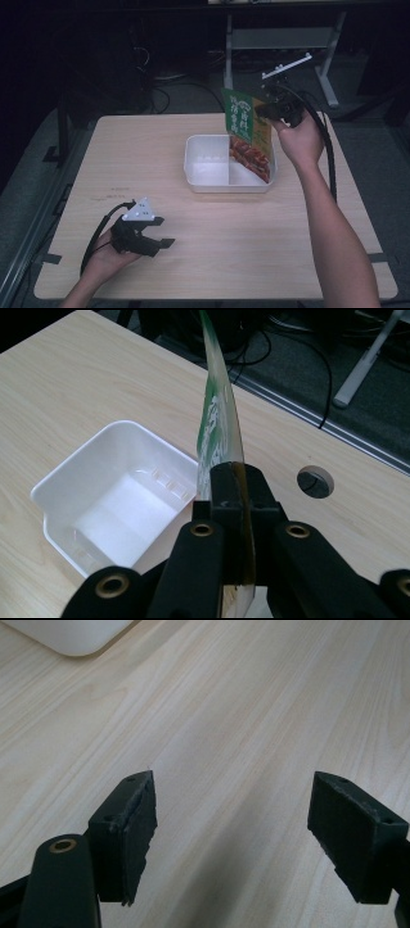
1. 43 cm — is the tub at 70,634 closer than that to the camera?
Yep.
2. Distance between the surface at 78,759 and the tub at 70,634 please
The distance is about 8.6 cm.
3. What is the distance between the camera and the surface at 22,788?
15.2 cm or so.
